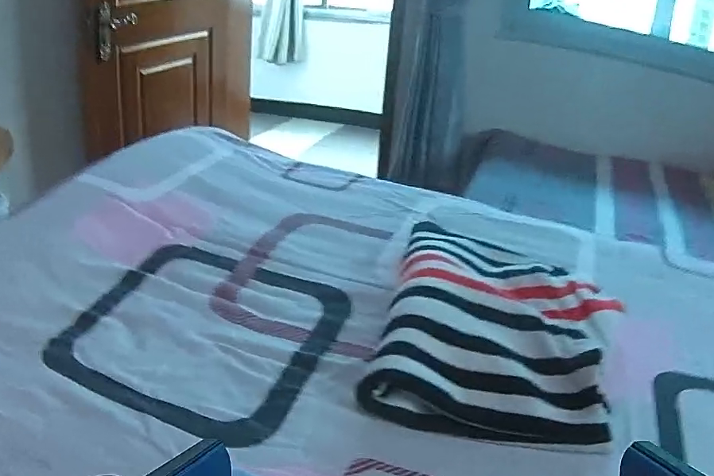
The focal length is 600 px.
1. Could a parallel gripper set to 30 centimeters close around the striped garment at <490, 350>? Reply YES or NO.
YES.
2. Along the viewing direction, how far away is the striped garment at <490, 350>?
Approximately 50.8 centimeters.
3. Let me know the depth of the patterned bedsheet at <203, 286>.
60.2 centimeters from the camera.
